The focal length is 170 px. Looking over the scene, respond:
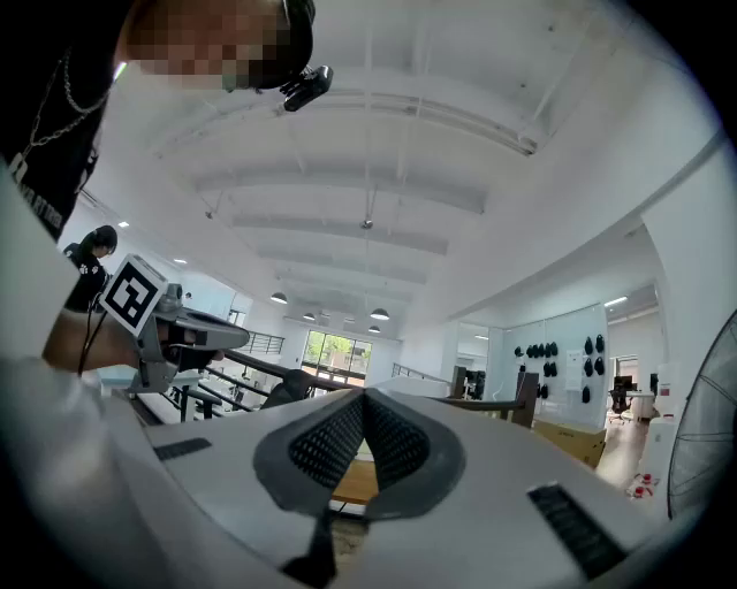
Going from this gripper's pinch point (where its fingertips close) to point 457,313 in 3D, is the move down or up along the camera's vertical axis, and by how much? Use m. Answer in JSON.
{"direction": "down", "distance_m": 0.173}

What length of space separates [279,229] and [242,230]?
4.899ft

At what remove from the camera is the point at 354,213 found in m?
3.150

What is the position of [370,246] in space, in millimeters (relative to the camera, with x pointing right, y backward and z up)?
(42, -4060, 1277)

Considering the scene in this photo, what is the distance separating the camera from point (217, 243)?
13.555 ft

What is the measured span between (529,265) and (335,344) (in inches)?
246.73

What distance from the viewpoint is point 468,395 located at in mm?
5037

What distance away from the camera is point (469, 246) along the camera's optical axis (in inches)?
100.82

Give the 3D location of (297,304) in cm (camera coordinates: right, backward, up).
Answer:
(-286.6, -675.5, -17.4)

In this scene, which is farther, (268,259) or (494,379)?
(268,259)

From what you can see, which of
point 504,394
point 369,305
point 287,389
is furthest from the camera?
point 369,305

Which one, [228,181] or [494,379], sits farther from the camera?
[494,379]

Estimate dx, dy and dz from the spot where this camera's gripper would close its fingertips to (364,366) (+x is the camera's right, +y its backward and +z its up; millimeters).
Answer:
(-144, -6210, -2453)

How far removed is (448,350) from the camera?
11.443 ft

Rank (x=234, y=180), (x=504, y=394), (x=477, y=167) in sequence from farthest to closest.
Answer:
1. (x=504, y=394)
2. (x=234, y=180)
3. (x=477, y=167)

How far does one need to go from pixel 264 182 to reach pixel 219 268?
3642mm

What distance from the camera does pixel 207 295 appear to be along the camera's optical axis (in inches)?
203.65

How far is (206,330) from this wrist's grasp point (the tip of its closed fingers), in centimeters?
21.8

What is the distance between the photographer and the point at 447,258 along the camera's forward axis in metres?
3.496

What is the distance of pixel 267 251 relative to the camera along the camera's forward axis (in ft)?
16.382

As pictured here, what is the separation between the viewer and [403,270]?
482.6 cm

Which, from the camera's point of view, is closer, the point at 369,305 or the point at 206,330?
the point at 206,330

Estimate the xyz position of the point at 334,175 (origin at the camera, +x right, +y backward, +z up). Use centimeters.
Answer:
(-51.6, -229.3, 189.9)

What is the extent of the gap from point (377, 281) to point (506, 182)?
165.52 inches

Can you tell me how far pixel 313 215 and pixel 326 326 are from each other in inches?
168.79

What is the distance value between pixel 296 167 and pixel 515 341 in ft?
17.753

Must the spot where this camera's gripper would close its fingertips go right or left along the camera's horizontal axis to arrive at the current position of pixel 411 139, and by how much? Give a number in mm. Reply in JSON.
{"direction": "right", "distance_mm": 531}
